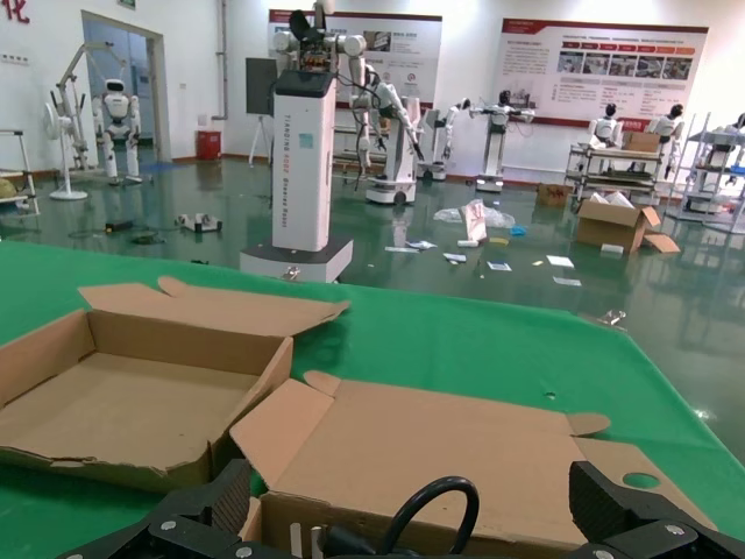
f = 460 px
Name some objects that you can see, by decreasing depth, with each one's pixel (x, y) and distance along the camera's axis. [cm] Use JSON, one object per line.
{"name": "red box", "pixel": [208, 143], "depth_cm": 692.4}
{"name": "white humanoid robot", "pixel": [437, 168], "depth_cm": 670.1}
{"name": "white humanoid robot", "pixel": [490, 179], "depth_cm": 666.3}
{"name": "wall poster", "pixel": [403, 49], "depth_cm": 645.7}
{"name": "wall poster", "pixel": [568, 72], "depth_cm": 626.4}
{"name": "white humanoid robot", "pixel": [605, 131], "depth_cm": 610.8}
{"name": "white humanoid robot", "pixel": [669, 127], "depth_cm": 592.4}
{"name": "white humanoid robot", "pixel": [123, 110], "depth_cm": 552.3}
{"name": "clear plastic bag", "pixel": [494, 218], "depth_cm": 514.4}
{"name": "white standing fan", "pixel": [56, 126], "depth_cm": 510.8}
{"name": "white humanoid robot", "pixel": [378, 99], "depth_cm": 482.1}
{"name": "open cardboard box", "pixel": [600, 224], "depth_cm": 464.8}
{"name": "metal cart", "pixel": [26, 198], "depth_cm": 424.5}
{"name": "white mobile robot", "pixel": [305, 89], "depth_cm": 236.2}
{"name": "open cardboard box", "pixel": [143, 388], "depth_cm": 47.1}
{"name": "open cardboard box", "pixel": [328, 450], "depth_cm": 35.5}

